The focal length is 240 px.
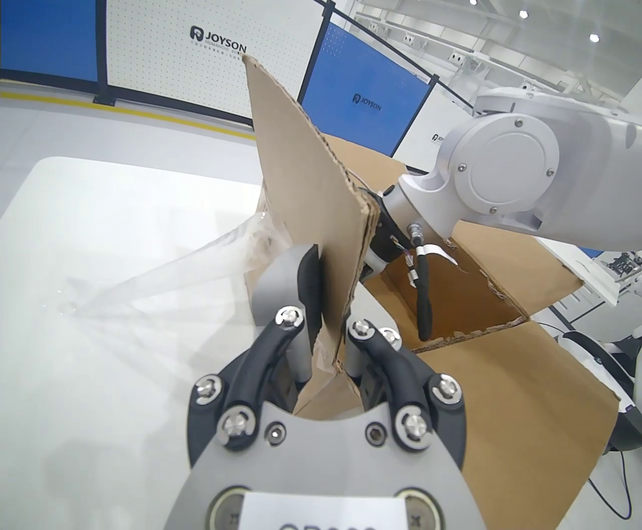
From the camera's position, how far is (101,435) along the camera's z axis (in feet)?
0.636

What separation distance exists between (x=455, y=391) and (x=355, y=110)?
3055 millimetres

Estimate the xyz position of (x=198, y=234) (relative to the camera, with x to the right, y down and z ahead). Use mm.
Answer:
(-214, -53, 397)

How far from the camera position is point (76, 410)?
0.647ft

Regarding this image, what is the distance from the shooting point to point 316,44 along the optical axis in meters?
1.974

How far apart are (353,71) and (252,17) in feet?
3.320

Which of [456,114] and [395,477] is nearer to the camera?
[395,477]

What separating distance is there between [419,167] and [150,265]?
13.133ft

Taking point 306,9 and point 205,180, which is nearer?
point 205,180

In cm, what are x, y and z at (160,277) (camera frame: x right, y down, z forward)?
(-22.5, 1.6, 31.9)

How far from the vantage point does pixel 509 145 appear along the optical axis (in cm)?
16.5

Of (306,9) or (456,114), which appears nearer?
(306,9)

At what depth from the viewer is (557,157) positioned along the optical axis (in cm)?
16.2

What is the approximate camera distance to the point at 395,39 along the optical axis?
426.5cm

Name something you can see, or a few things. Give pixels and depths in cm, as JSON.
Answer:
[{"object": "blue panel", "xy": [366, 97], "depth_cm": 250.6}, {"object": "white pegboard panel", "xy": [218, 41], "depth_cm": 169.2}]

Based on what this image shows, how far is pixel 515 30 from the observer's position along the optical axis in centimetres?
368.9

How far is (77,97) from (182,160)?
0.954 m

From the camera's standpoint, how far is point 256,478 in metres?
0.051
